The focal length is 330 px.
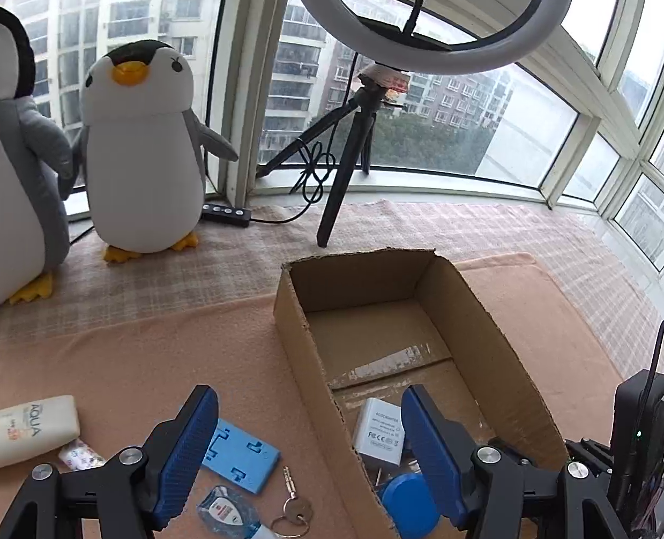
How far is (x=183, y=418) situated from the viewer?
0.082m

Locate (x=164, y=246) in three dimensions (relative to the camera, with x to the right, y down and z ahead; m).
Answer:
(-0.165, -0.026, 0.298)

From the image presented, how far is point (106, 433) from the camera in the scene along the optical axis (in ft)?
0.553

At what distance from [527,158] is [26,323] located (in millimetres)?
956

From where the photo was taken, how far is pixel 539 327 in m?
0.379

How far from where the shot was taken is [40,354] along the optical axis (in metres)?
0.188

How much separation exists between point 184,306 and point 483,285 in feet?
1.170

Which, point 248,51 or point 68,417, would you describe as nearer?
point 68,417

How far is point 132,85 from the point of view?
0.630ft

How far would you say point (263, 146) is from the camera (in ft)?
1.348

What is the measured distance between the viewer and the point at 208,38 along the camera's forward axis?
10.88 inches

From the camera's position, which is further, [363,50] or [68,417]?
[363,50]

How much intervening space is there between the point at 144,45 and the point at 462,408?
410 mm

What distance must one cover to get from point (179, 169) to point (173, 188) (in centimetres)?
1.8

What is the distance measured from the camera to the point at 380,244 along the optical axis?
412mm

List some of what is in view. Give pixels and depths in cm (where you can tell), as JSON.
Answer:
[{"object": "ring light", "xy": [430, 7]}, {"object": "adapter", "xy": [378, 432], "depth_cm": 20.2}, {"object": "blue holder", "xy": [243, 455], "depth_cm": 18.5}, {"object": "black tripod", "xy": [349, 162], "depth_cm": 34.8}]

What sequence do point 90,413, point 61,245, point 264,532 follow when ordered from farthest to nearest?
point 61,245, point 90,413, point 264,532

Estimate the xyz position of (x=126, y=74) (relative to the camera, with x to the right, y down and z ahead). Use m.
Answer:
(-0.152, -0.155, 0.184)
